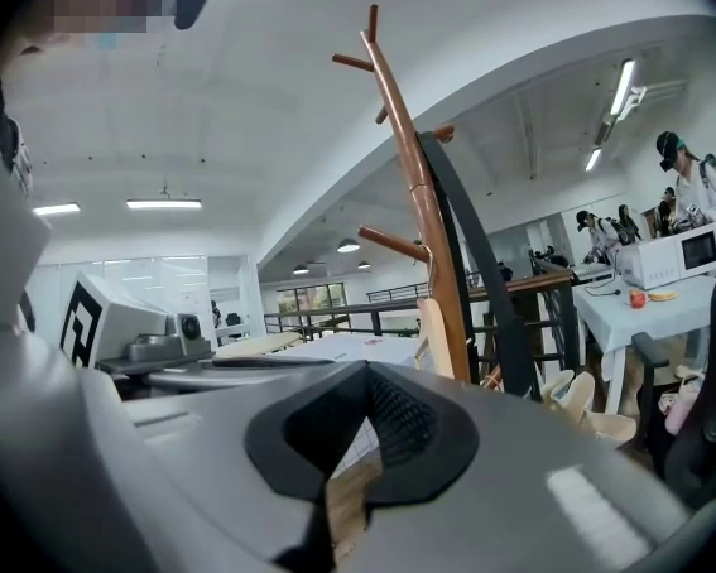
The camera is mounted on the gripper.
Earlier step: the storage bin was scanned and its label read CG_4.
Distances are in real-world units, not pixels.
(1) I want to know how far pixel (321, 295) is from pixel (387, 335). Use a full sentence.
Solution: Pixel (321, 295) and pixel (387, 335) are 4.632m apart.
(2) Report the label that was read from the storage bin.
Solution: CG_4
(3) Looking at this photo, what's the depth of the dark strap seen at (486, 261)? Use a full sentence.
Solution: The camera is separated from the dark strap seen at (486, 261) by 0.188m.
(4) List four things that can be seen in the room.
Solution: coat rack, microwave, table, ceiling lights
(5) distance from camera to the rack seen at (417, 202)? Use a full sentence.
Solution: The rack seen at (417, 202) lies at roughly 0.218m from the camera.
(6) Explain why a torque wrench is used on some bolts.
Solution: It tightens a bolt to a set torque so that it is neither too loose nor too tight.
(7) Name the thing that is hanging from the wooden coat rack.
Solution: a long dark strap
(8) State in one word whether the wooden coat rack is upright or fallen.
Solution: upright
